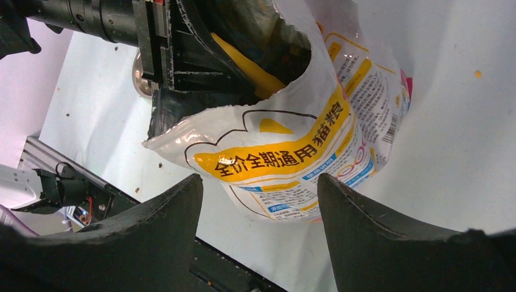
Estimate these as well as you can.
Input: Which way to the foil food bag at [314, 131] from the tool tip, left or right?
Output: right
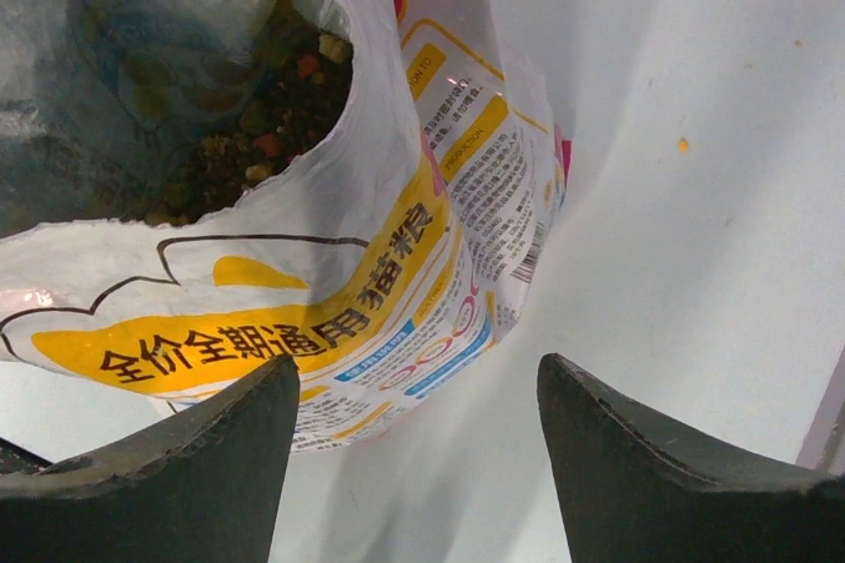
Input: Which way to the bag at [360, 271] from the tool tip, left or right?
Output: left
